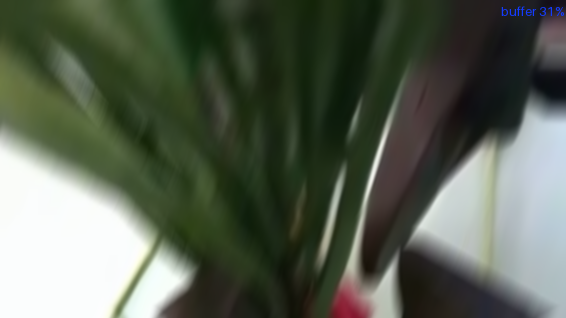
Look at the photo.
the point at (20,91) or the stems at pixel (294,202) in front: the point at (20,91)
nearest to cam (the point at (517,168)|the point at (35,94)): the point at (35,94)
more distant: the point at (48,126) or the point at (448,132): the point at (448,132)
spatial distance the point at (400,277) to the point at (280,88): 1.8 inches
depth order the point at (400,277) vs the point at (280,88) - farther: the point at (400,277)
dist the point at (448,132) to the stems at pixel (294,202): 2.5 inches
